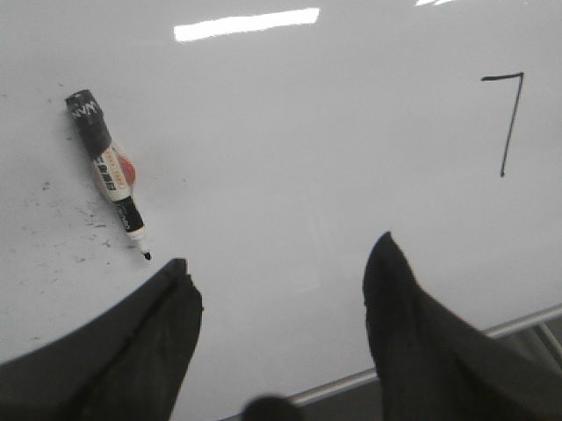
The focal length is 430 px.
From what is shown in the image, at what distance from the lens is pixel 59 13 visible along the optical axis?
0.965 ft

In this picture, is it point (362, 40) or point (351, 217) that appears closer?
point (362, 40)

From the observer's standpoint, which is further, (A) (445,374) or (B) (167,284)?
(B) (167,284)

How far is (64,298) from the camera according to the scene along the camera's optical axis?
1.178 ft

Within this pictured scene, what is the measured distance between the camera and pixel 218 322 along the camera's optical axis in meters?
0.41

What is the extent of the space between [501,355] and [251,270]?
13.21 inches

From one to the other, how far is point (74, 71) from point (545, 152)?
0.44 m

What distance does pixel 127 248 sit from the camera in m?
0.36

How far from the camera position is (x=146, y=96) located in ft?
1.07

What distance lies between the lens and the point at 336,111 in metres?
0.38

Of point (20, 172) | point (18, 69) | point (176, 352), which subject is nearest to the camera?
point (176, 352)

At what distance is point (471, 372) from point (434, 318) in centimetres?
1.9

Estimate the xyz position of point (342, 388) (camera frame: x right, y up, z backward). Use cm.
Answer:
(6.6, -21.5, -47.0)

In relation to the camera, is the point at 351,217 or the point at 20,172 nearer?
the point at 20,172

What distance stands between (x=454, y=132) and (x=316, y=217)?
0.16m

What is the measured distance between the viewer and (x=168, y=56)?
0.32m

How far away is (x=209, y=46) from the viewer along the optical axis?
0.33 metres

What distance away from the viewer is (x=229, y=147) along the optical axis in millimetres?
358

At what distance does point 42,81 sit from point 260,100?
15.8 cm

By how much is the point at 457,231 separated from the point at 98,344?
0.43 m

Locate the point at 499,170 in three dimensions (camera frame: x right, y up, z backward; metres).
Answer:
(0.221, 0.021, -0.441)

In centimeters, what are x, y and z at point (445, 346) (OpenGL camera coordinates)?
(2.9, -2.8, -7.8)

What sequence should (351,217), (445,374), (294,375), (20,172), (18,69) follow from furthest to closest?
(294,375)
(351,217)
(20,172)
(18,69)
(445,374)
